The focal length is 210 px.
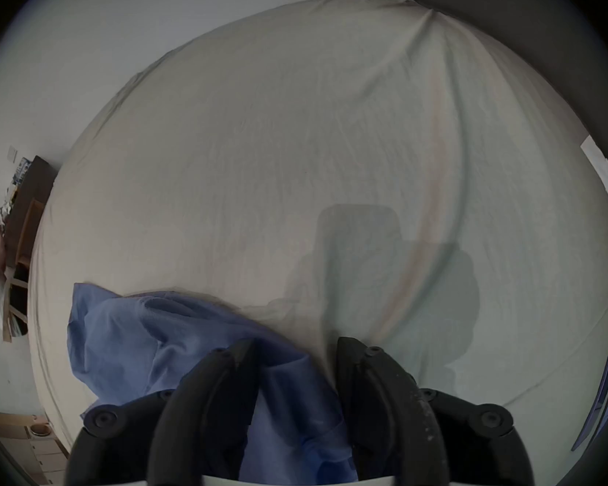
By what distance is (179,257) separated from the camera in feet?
0.457

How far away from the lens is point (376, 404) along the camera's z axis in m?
0.059

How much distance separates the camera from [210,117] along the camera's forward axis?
0.192 meters

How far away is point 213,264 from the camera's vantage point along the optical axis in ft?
0.431

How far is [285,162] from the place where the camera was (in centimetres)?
14.5

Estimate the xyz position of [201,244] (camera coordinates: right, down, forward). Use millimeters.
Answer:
(-74, 1, 138)

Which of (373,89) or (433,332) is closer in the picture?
(433,332)

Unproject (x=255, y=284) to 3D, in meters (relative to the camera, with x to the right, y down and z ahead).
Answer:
(-0.029, 0.025, 0.122)

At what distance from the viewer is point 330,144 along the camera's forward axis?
5.60 inches

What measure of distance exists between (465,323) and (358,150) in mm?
132

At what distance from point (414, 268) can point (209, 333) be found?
12.8 cm

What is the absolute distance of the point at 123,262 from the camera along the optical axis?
154 millimetres

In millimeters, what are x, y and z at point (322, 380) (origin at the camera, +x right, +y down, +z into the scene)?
(11, 76, 98)

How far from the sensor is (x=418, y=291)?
0.330ft

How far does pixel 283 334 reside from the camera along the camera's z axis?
11.2cm

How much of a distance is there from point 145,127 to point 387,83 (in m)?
0.355

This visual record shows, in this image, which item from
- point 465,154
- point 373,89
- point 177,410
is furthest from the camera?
point 373,89

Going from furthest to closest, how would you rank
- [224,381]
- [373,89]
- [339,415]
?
[373,89], [339,415], [224,381]

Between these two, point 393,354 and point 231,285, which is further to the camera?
point 231,285

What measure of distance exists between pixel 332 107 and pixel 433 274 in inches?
6.05

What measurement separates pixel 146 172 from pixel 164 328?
0.183m

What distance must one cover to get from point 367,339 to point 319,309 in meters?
0.031

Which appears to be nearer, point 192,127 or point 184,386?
point 184,386
